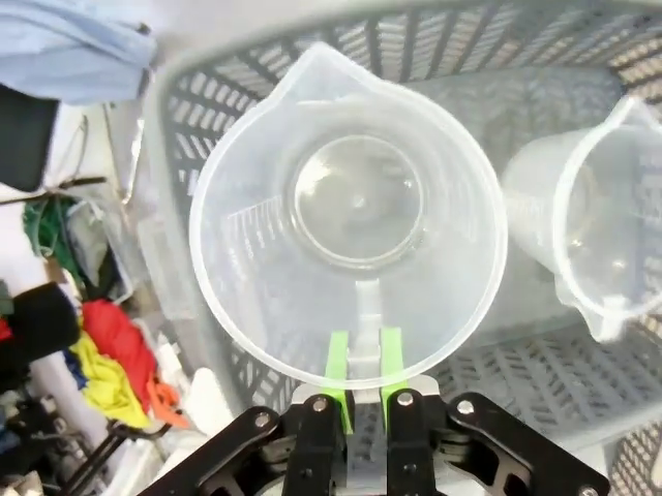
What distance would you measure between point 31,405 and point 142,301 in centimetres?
117.7

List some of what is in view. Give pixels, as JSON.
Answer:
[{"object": "measuring beaker", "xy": [347, 206]}]

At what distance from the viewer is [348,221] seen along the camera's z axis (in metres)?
0.212

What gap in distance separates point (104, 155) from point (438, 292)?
1467mm

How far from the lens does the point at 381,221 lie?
21.0cm

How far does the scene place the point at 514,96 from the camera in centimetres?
22.5

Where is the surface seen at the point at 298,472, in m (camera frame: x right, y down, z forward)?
(-0.008, 0.052, 0.079)

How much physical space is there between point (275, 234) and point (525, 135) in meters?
0.186

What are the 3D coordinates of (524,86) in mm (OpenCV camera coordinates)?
(135, -118, 222)

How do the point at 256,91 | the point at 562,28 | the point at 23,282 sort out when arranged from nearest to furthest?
the point at 562,28
the point at 256,91
the point at 23,282

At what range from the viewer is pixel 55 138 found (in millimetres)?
1233

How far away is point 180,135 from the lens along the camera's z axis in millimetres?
158

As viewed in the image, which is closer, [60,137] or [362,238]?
[362,238]

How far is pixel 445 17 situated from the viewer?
0.131 metres

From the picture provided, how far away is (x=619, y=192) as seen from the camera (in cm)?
20.2

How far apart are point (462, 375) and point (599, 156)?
183 mm

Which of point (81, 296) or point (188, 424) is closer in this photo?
point (81, 296)

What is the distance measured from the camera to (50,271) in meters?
1.203
